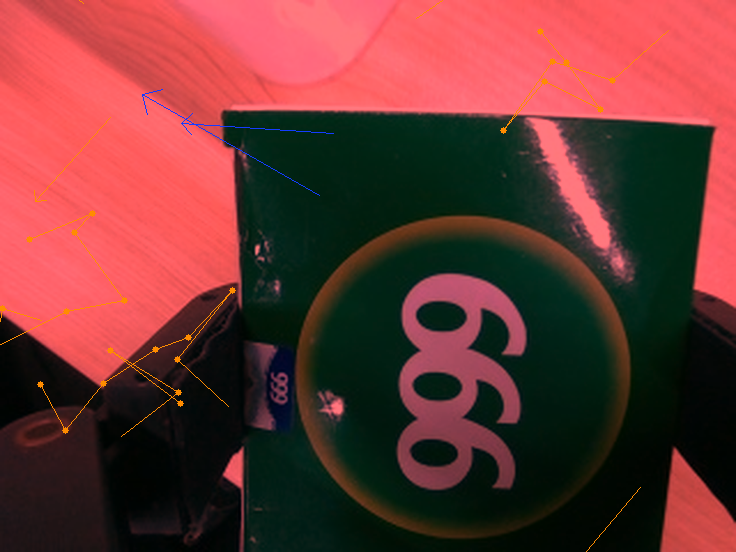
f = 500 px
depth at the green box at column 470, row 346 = 8.2 cm
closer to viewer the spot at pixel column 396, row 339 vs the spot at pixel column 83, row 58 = the spot at pixel column 396, row 339
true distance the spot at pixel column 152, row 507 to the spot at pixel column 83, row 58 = 18.1 cm
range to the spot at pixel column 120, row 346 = 19.7 cm
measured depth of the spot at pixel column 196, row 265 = 19.0 cm
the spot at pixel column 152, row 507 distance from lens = 6.9 cm
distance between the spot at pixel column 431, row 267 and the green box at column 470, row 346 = 1.5 cm
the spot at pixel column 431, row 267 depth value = 8.1 cm
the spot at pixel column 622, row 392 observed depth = 8.0 cm
